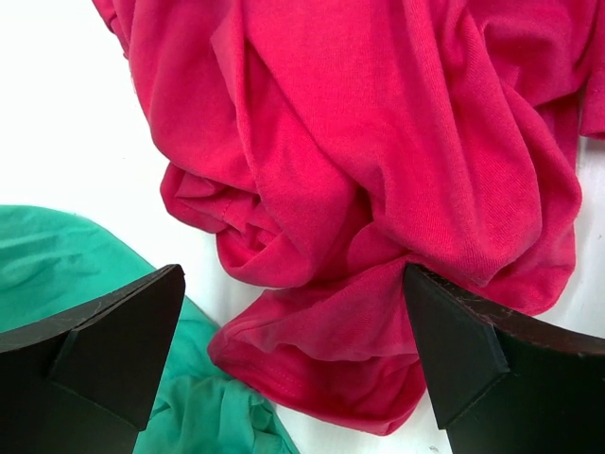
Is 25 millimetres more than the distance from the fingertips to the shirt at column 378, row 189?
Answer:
No.
